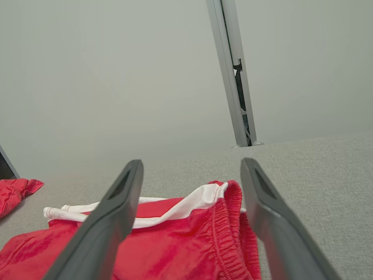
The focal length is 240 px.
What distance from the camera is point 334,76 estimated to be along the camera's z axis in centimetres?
64.2

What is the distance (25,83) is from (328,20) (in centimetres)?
96.9

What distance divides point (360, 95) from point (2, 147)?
51.16 inches

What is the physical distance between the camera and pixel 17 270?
0.268 metres

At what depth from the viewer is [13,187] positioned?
52.9cm

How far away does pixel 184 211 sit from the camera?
279 millimetres

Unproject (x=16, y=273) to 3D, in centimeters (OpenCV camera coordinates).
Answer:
(-18.2, 14.3, 26.5)

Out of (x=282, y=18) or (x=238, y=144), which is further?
(x=238, y=144)

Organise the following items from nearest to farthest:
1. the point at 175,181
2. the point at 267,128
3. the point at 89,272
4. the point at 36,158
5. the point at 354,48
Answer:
the point at 89,272, the point at 175,181, the point at 354,48, the point at 267,128, the point at 36,158

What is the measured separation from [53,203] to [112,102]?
1.402 ft

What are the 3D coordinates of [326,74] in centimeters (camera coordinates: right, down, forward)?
(37.4, -17.5, 64.4)

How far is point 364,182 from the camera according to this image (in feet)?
0.978

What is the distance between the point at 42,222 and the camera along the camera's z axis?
41.0 centimetres

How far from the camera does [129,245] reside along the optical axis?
0.278 metres

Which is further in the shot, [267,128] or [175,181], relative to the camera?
[267,128]

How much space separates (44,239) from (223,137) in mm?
571

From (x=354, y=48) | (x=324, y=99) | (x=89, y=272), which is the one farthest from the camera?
(x=324, y=99)

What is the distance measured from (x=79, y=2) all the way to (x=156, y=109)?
1.265ft

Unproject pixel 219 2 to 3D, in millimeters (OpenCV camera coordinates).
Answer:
(88, -365, 628)

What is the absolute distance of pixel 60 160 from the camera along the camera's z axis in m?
0.982

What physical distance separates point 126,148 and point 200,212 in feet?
2.190

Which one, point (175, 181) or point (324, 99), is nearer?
point (175, 181)

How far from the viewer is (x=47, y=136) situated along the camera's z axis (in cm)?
93.9
